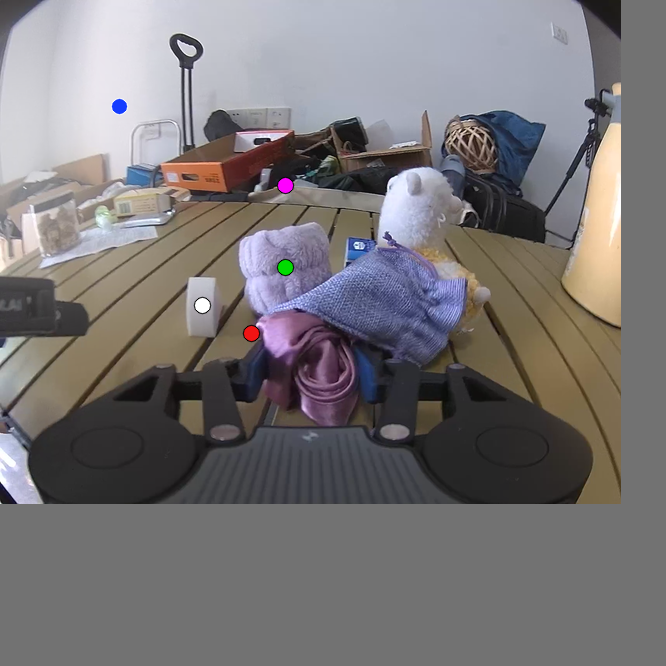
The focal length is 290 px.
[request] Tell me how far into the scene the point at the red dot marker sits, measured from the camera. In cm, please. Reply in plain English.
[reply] The depth is 20.9cm.
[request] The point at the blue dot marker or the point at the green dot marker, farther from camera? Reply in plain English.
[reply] The point at the blue dot marker, by depth.
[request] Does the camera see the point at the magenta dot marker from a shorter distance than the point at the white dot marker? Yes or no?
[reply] no
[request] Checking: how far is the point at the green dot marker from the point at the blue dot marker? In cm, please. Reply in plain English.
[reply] The distance is about 149.3cm.
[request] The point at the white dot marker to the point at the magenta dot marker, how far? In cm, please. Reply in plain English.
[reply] The distance is about 48.2cm.
